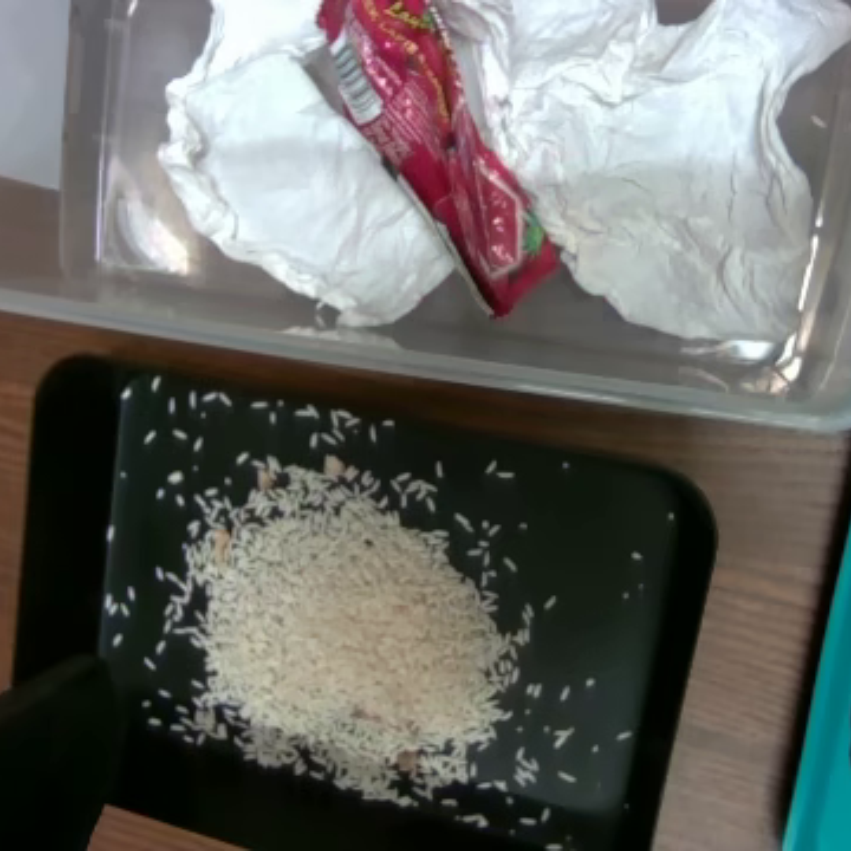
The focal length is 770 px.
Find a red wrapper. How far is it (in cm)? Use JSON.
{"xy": [419, 98], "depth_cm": 26.8}
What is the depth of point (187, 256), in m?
0.328
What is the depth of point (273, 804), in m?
0.344
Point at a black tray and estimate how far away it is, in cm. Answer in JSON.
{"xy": [601, 509], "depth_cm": 30.2}
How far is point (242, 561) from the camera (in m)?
0.336
